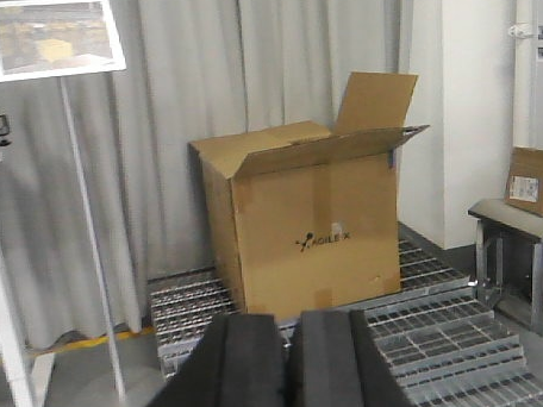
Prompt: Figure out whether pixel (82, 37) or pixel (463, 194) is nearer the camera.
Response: Pixel (82, 37).

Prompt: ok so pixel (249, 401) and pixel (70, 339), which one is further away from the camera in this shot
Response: Pixel (70, 339).

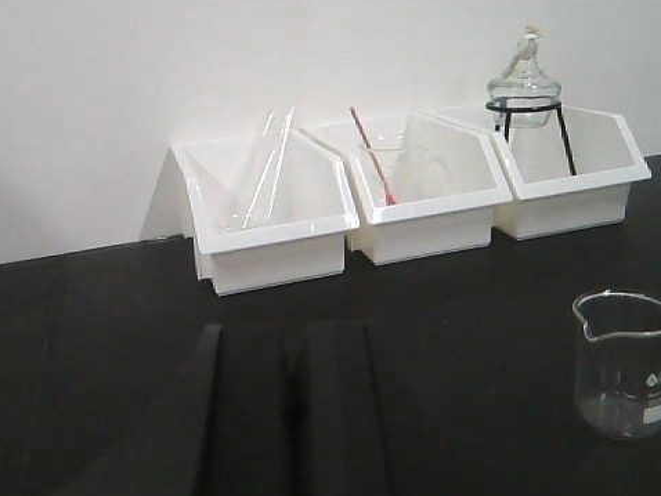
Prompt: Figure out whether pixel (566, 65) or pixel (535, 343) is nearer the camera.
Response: Pixel (535, 343).

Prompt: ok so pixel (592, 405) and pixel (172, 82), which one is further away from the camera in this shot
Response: Pixel (172, 82).

